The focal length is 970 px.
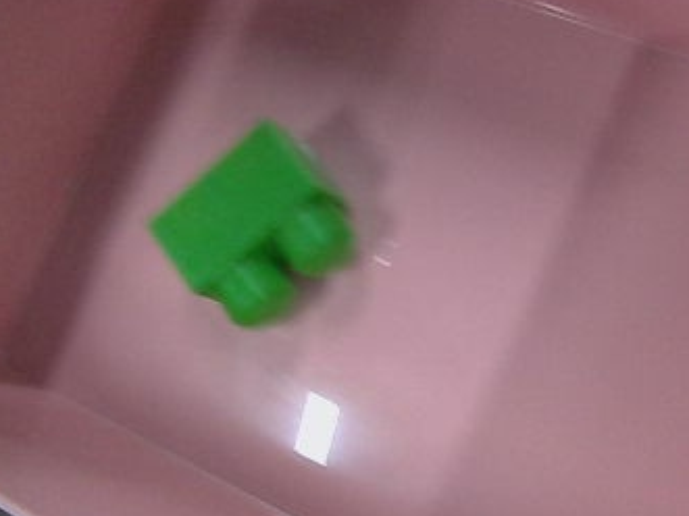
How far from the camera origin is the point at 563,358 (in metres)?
0.350

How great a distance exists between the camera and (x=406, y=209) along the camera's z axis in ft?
1.258

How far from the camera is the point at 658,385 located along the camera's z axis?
1.100ft

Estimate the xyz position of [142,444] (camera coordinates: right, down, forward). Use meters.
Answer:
(-0.083, 0.077, 0.409)

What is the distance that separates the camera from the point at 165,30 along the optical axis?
442mm

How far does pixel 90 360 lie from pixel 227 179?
4.31 inches

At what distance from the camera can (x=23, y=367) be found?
0.438 m

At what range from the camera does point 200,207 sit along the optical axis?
0.379 m

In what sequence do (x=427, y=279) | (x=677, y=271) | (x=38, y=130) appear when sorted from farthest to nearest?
(x=38, y=130) → (x=427, y=279) → (x=677, y=271)

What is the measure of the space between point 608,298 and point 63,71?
9.47 inches

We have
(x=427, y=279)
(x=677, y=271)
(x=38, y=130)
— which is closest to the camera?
(x=677, y=271)

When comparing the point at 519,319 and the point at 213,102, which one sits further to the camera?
the point at 213,102

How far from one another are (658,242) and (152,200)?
214 mm

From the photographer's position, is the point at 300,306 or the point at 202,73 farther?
the point at 202,73

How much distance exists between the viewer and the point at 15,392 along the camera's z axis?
1.377 ft

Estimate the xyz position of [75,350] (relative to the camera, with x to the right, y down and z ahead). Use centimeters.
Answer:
(-11.5, 4.0, 42.9)

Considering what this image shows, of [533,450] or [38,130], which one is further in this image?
[38,130]

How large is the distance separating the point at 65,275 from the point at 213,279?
0.097m

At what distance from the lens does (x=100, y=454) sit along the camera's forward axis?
385mm

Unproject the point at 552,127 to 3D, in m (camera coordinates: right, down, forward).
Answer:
(0.079, -0.050, 0.366)

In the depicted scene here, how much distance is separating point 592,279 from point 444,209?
6.5 cm

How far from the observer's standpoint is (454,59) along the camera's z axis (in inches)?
15.19

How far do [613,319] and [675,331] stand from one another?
0.023 meters
